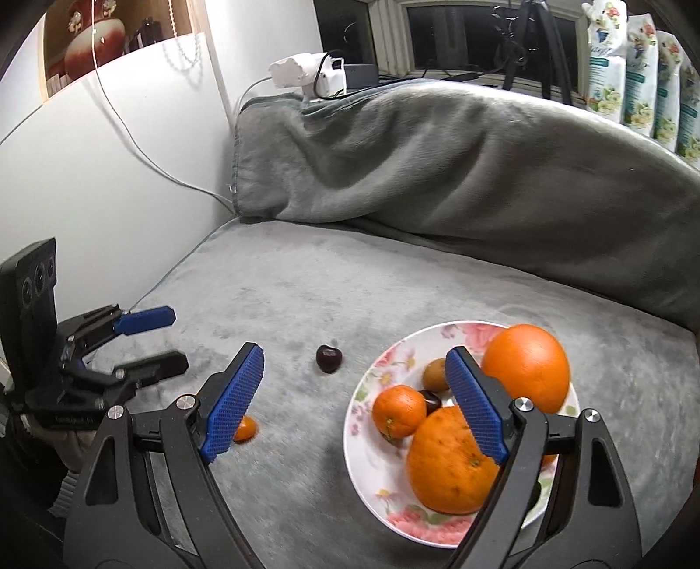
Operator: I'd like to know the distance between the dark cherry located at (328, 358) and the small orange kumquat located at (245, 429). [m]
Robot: 0.10 m
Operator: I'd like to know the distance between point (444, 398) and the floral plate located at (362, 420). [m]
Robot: 0.07 m
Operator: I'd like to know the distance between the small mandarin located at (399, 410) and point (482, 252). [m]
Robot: 0.23 m
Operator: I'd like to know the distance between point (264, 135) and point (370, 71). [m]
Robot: 0.20 m
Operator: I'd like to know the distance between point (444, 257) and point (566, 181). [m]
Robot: 0.17 m
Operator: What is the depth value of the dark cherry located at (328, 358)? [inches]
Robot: 9 in
